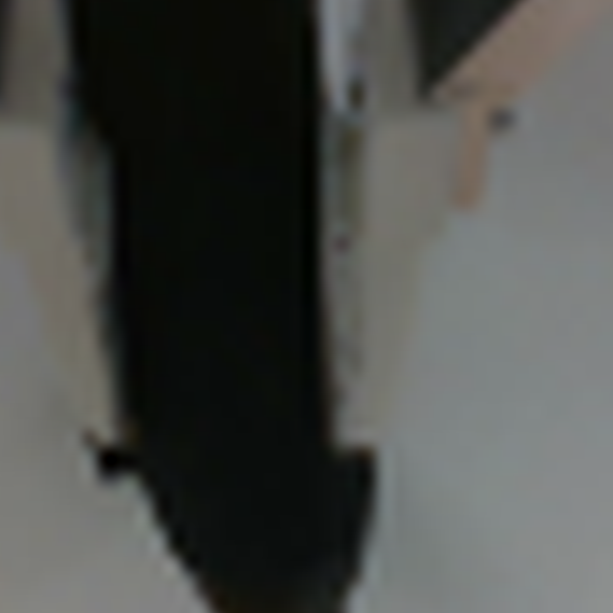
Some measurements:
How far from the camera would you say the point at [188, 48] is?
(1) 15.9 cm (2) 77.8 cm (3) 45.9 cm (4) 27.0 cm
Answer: 1
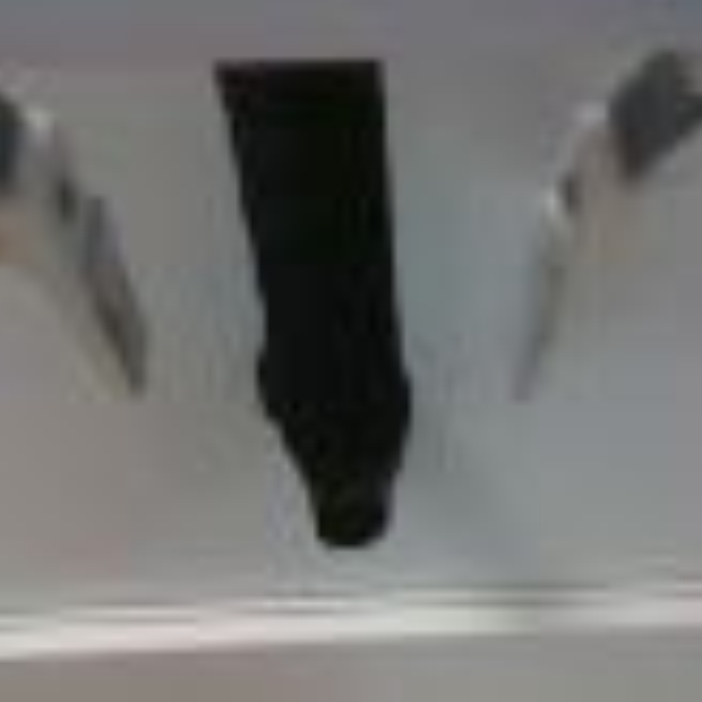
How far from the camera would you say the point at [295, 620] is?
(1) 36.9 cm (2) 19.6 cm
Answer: 1
